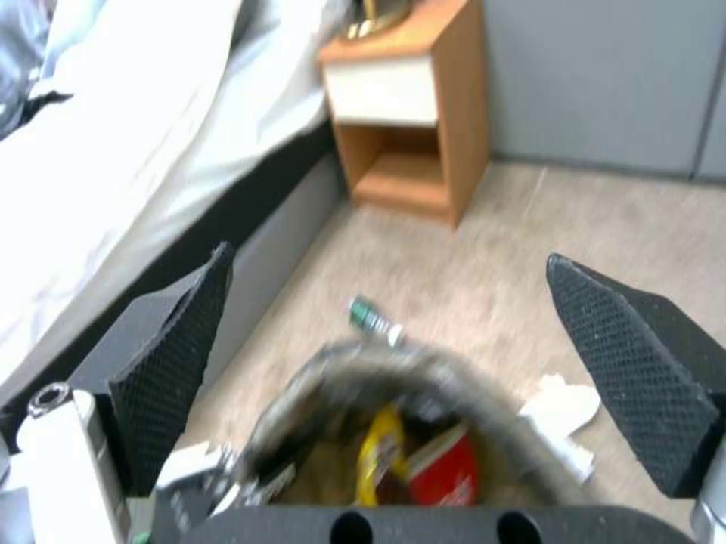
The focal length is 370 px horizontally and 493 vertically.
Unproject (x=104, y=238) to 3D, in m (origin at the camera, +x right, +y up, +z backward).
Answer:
(-0.498, 0.053, -0.700)

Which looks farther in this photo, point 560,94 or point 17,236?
point 560,94

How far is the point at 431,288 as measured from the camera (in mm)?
1002

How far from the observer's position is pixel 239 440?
2.925 feet

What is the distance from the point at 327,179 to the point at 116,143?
2.189ft

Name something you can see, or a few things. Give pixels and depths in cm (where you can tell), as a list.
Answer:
- red wrapper (447, 472)
- white tissue (563, 418): 67.7 cm

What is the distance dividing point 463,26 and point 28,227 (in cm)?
100.8

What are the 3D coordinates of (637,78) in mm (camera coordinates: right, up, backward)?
(683, 368, -901)

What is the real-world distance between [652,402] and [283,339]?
1.025 meters

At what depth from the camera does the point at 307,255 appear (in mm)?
1247

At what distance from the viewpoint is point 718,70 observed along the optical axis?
0.805 metres

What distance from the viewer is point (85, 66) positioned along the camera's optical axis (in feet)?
3.693

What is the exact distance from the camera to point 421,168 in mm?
1235

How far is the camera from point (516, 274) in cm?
94.3

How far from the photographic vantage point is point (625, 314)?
0.282 feet

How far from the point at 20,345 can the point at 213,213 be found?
44.2cm

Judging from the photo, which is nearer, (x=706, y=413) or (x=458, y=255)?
(x=706, y=413)
